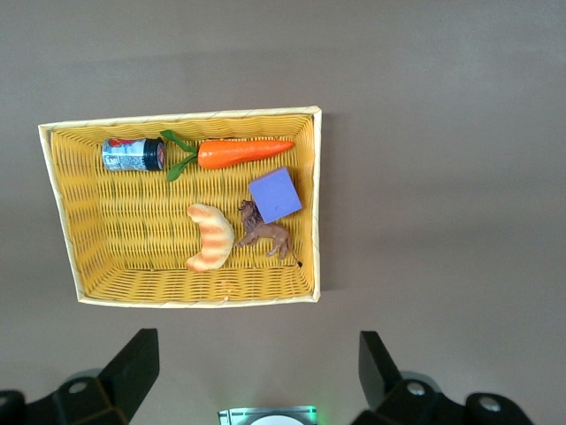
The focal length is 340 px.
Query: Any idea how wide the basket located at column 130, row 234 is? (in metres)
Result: 0.384 metres
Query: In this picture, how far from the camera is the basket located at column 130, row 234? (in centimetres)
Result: 57.4 centimetres
